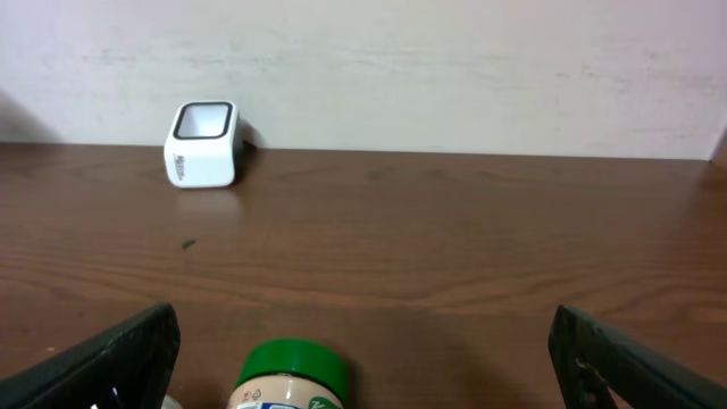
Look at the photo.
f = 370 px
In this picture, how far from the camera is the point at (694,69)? 53.2 centimetres.
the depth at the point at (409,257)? 38.3 centimetres.
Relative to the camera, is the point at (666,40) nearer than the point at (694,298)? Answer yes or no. No.
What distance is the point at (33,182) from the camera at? 51.3 centimetres.
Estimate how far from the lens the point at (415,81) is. 55.8 centimetres.
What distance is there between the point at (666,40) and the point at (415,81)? 35.3 centimetres.
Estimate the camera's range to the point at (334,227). 42.9 centimetres.
